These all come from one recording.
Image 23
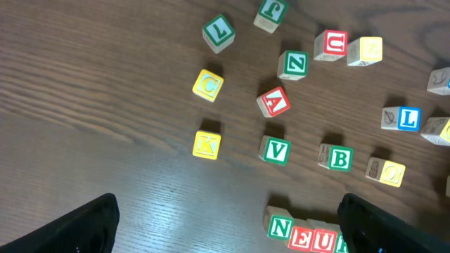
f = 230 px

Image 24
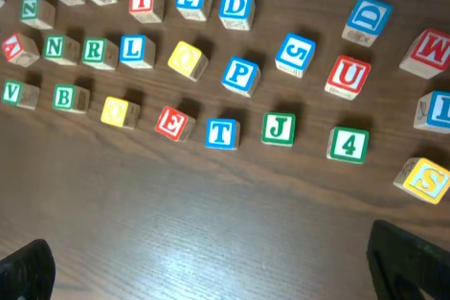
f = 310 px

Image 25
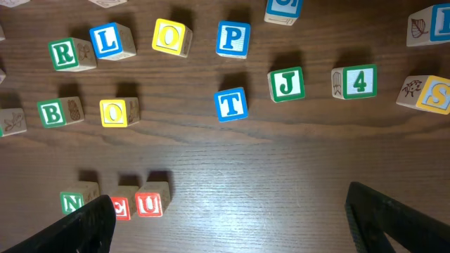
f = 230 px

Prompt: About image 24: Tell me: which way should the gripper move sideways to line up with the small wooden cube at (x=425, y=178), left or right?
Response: right

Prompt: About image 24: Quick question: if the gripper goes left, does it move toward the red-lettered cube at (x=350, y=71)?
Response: no

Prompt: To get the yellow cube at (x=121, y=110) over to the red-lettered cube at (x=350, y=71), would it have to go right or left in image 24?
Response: right

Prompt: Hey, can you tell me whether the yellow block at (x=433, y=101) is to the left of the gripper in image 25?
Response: no

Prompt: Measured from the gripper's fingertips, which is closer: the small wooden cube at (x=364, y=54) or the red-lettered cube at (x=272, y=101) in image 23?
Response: the red-lettered cube

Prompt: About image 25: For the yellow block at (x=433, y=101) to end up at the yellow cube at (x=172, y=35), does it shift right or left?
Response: left

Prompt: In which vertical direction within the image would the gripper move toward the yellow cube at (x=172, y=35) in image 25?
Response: up

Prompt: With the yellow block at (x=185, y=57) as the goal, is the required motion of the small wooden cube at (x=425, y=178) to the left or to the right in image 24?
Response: left

